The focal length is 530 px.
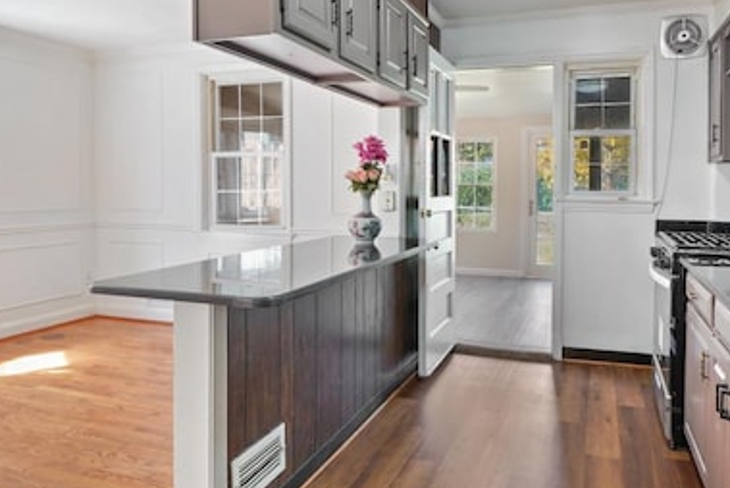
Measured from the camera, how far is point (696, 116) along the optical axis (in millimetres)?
3407

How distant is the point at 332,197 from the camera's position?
14.8 feet

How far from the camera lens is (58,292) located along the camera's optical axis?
214 inches

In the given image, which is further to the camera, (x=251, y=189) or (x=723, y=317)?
(x=251, y=189)

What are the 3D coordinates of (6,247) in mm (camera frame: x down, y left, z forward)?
(14, 3012, 5007)

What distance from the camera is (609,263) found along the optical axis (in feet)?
12.3

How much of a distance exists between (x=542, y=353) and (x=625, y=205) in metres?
1.29

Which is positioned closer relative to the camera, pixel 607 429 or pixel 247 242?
pixel 607 429

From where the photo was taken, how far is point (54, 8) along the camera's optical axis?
13.9 ft

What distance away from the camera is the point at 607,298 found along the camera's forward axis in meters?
3.78

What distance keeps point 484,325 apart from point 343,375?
264 centimetres

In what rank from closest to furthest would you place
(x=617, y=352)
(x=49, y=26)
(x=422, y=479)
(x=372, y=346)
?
1. (x=422, y=479)
2. (x=372, y=346)
3. (x=617, y=352)
4. (x=49, y=26)

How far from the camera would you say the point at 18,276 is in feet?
16.8

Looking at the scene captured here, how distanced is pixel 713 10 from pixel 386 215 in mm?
2676

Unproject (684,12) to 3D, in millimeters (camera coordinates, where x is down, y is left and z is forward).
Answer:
(-1629, -2254, 3408)

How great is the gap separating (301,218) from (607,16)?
9.57 feet

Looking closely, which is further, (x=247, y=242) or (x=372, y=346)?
(x=247, y=242)

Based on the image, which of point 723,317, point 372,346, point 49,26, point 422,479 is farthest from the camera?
point 49,26

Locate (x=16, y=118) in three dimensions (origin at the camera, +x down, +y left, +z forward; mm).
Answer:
(-1095, 2952, 4969)

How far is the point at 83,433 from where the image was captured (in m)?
3.04

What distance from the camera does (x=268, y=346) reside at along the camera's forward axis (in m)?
2.13

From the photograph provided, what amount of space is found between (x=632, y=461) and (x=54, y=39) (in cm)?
561

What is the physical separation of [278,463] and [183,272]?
82cm
